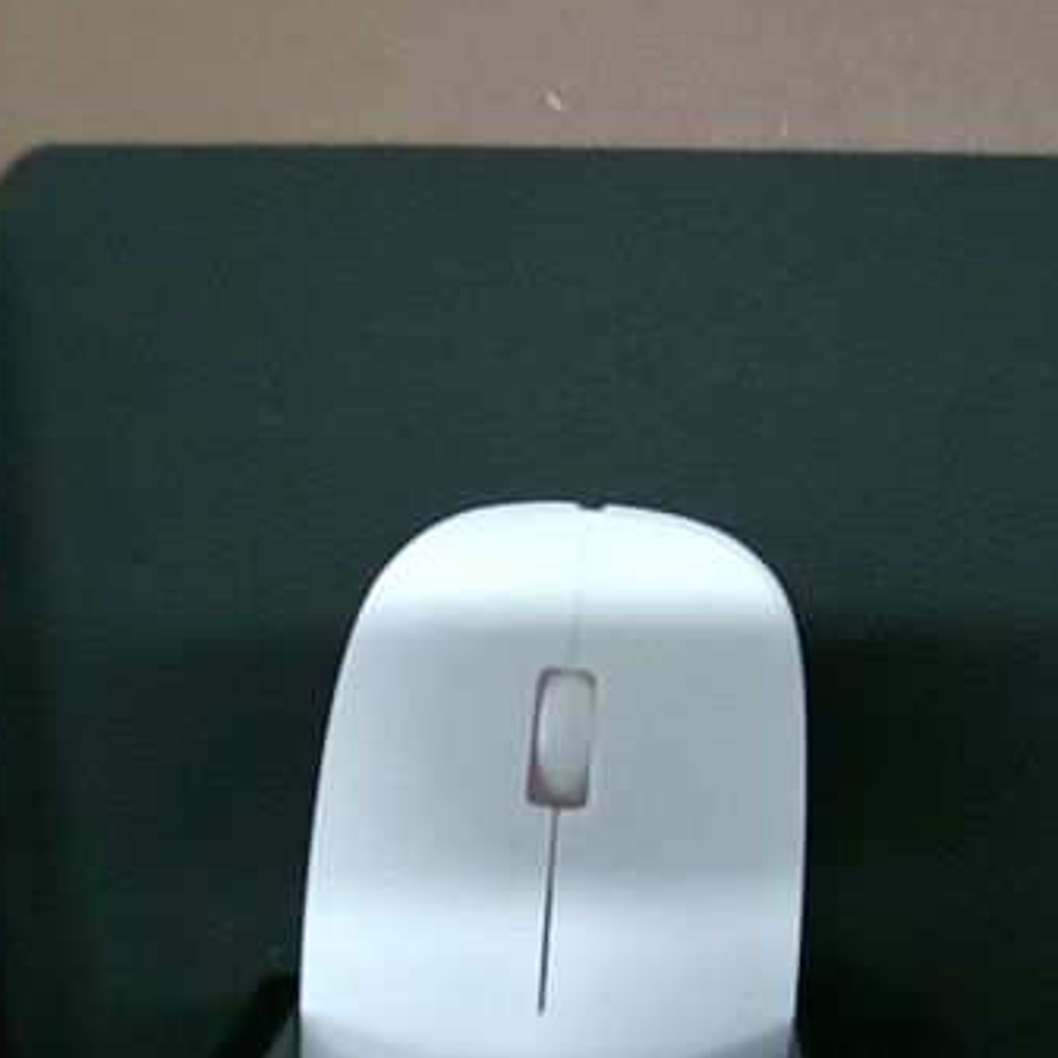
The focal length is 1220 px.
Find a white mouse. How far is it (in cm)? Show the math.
Pixel: (558, 845)
Opposite edges: (307, 905), (798, 926)
Size in pixels = sqrt((798 - 307)^2 + (926 - 905)^2) = 491 px
Real size ≈ 5.5 cm
Distance = focal length * real size / size in pixels = 1220 * 5.5 / 491 = 13.7 cm
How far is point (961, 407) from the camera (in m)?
0.16
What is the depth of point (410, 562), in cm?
14.3
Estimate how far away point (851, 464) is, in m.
0.16
